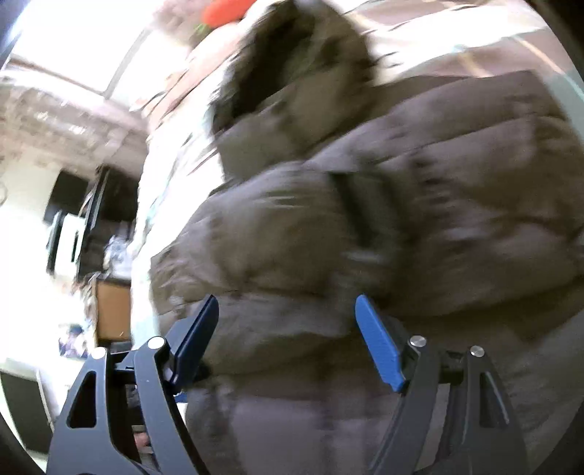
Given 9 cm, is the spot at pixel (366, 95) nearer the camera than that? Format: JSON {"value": false}
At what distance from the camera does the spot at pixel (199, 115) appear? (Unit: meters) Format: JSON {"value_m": 0.591}
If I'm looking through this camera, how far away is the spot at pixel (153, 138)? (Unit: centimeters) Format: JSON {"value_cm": 85.6}
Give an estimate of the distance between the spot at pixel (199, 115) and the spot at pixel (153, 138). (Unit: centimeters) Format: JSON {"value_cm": 46.4}
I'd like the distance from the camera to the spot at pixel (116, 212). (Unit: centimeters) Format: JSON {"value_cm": 137.5}
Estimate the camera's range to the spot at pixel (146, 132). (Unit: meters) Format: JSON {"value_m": 1.106}
